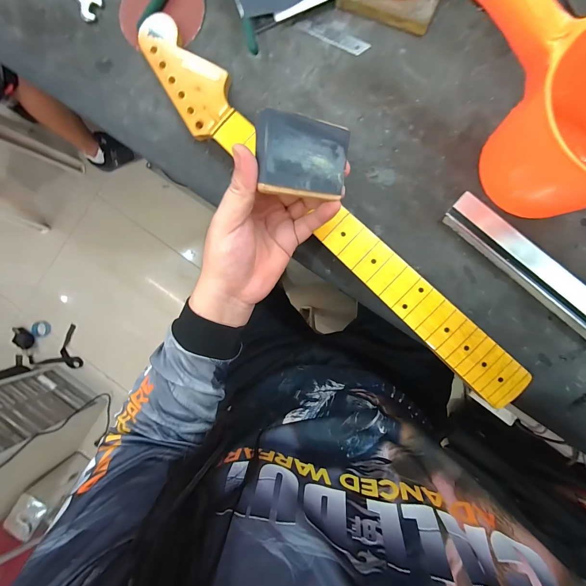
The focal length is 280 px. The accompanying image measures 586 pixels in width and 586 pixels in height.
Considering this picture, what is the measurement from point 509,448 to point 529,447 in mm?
50

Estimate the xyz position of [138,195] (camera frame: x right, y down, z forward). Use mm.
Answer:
(-671, -426, 1221)

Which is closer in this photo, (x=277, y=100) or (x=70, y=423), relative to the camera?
(x=277, y=100)

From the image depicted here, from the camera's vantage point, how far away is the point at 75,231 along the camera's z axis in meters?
1.229

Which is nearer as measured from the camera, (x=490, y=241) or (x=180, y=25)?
(x=490, y=241)

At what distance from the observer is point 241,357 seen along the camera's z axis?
50.1 cm

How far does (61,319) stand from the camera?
1.232 meters

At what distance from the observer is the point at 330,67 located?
365mm

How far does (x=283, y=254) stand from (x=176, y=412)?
21.9 cm

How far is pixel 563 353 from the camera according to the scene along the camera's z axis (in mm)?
339

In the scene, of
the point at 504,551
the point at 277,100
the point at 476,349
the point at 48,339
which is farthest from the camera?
the point at 48,339

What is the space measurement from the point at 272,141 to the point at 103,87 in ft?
1.144

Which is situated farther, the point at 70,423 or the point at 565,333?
the point at 70,423

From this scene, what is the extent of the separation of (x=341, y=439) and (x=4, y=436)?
44.93 inches

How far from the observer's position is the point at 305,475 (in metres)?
0.271

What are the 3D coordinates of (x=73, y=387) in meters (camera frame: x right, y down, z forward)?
(-0.904, 0.388, 1.156)

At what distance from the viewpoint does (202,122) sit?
366 mm

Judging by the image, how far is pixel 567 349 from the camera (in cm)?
33.9

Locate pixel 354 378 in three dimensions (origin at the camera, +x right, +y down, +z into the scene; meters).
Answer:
(0.096, 0.133, 0.435)

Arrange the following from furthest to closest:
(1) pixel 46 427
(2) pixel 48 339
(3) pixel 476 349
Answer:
(2) pixel 48 339, (1) pixel 46 427, (3) pixel 476 349

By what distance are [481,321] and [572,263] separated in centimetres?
12.9

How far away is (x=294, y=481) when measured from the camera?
25.3 centimetres
